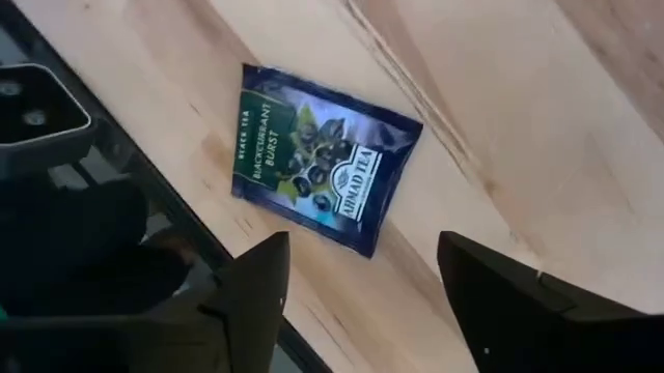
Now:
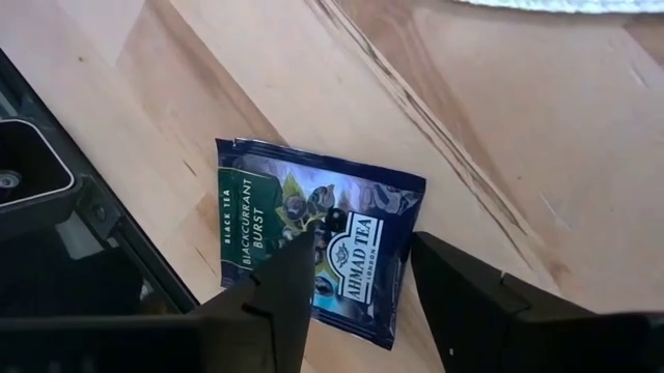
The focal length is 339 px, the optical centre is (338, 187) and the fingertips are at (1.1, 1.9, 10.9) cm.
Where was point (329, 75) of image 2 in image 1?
[314, 23]
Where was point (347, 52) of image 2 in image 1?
[327, 6]
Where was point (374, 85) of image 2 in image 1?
[349, 34]
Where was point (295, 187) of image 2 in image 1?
[309, 116]
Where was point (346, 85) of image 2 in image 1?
[328, 32]
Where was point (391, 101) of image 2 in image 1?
[364, 48]
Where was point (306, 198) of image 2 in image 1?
[319, 127]
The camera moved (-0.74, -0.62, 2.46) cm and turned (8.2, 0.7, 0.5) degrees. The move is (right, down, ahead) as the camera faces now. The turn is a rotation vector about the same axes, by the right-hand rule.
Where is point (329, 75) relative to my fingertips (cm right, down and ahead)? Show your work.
Match in image 1: (314, 23)
Lens distortion: small
With the camera's turn undone = (314, 23) rotated by (-8.2, -0.7, -0.5) degrees = (310, 79)
Shift in x = 310 − 329 = -19 px
Pixels from centre = 310 − 338 = -28 px
Depth = (focal length × move right − pixels from centre × move ahead) / shift = (339 × (-0.74) − (-28) × 2.46) / (-19) = (-250.86 − (-68.88)) / (-19) = -181.98 / (-19) = 9.6 cm
Right of the camera = (x − centre x) × depth / focal length = (329 − 338) × 9.6 / 339 = -0.3 cm
Down from the camera = (y − centre y) × depth / focal length = (75 − 187) × 9.6 / 339 = -3.2 cm
From the fingertips = (right, down, depth) − fingertips = (-0.3, -3.2, 9.6) − (1.1, 1.9, 10.9) = (-1.4, -5.1, -1.3) cm
Between the fingers? no
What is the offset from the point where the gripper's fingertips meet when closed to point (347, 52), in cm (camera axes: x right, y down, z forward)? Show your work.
Match in image 1: (327, 6)
Lens distortion: small
With the camera's turn undone = (327, 6) rotated by (-8.2, -0.7, -0.5) degrees = (322, 64)
Shift in x = 322 − 347 = -25 px
Pixels from centre = 322 − 338 = -16 px
Depth = (focal length × move right − pixels from centre × move ahead) / shift = (339 × (-0.74) − (-16) × 2.46) / (-25) = (-250.86 − (-39.36)) / (-25) = -211.5 / (-25) = 8.5 cm
Right of the camera = (x − centre x) × depth / focal length = (347 − 338) × 8.5 / 339 = 0.2 cm
Down from the camera = (y − centre y) × depth / focal length = (52 − 187) × 8.5 / 339 = -3.4 cm
From the fingertips = (right, down, depth) − fingertips = (0.2, -3.4, 8.5) − (1.1, 1.9, 10.9) = (-0.9, -5.3, -2.4) cm
Between the fingers? no
